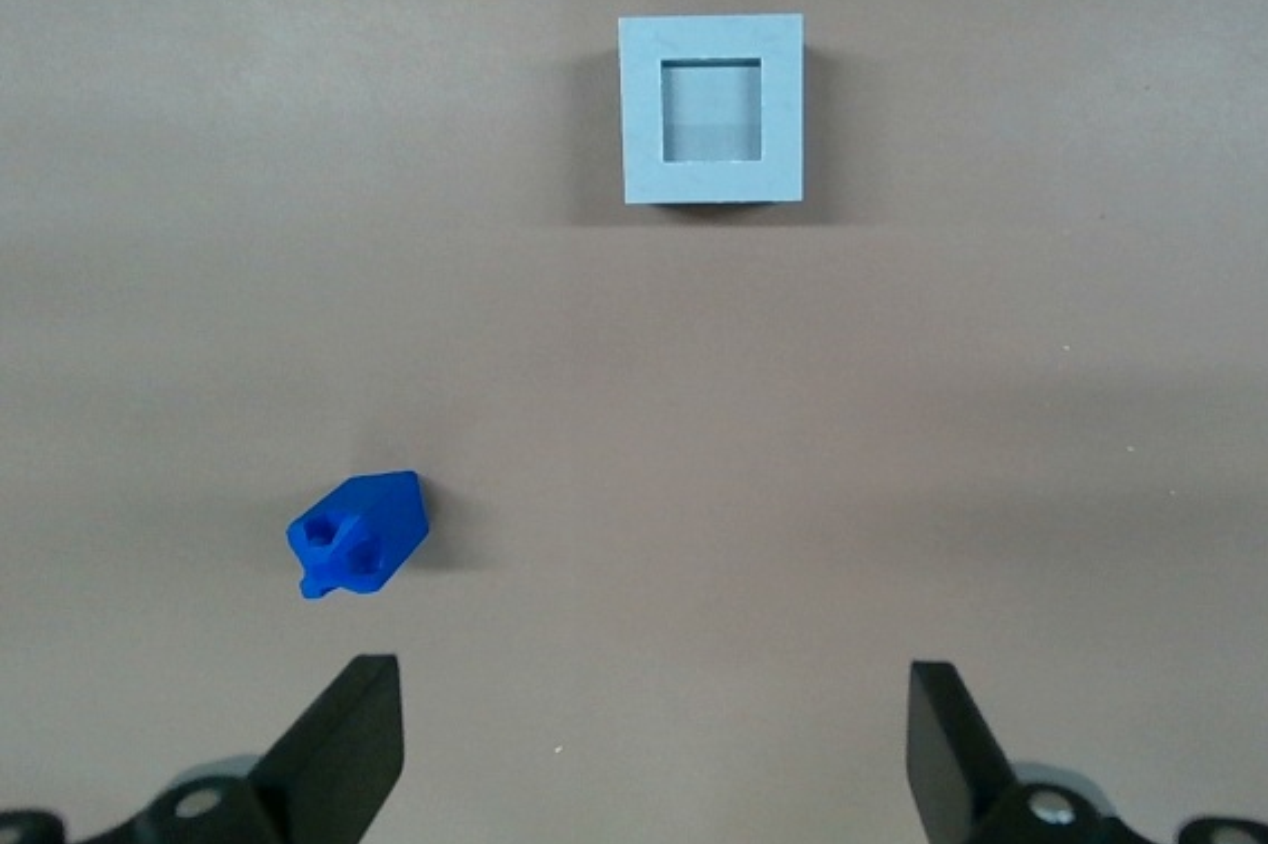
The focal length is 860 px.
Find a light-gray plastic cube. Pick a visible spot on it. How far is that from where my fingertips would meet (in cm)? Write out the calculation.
Where the fingertips would meet: pixel (670, 658), depth ≈ 15.5 cm
Light-gray plastic cube: pixel (708, 112), depth ≈ 43.8 cm
Forward = object depth − fingertip depth = 43.8 − 15.5 = 28.3 cm
Right of the fingertips ≈ 0.2 cm
Down from the fingertips ≈ -18.1 cm
Distance = √(forward² + right² + down²) = √(28.3² + 0.2² + (-18.1)²) = 33.6 cm
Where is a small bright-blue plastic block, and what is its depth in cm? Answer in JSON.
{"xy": [358, 534], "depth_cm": 47.6}
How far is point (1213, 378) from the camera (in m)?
0.534
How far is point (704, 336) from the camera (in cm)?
53.1
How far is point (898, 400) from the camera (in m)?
0.539
